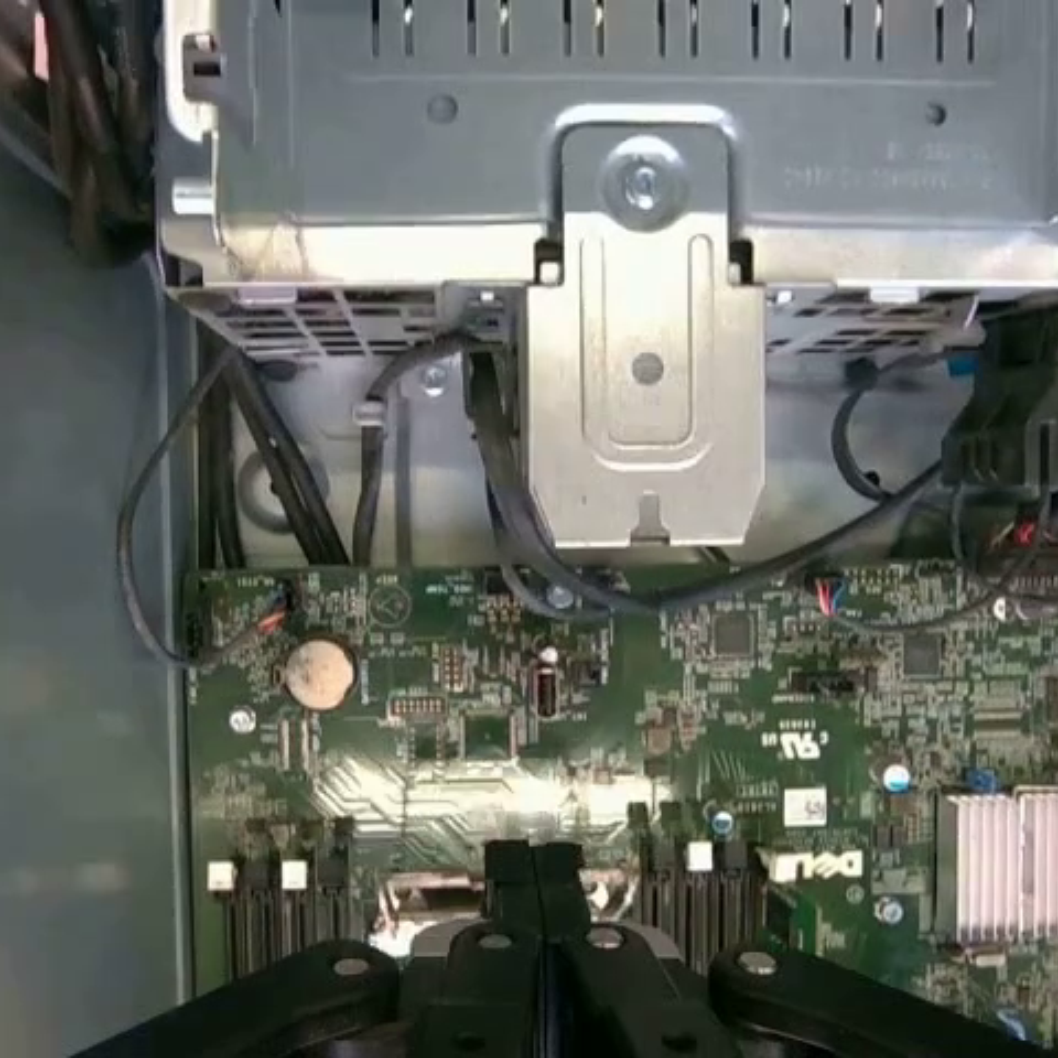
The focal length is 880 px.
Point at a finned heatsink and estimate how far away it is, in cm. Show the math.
Position in the image: (1017, 854)
Opposite edges: (1018, 792), (1018, 937)
Span in the image = 937 − 792 = 145 px
Physical span ≈ 4.4 cm
Depth = focal length × physical span / span in the image = 880 × 4.4 / 145 = 26.7 cm
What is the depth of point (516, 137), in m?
0.174
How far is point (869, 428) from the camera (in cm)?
27.5
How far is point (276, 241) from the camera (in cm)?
17.5
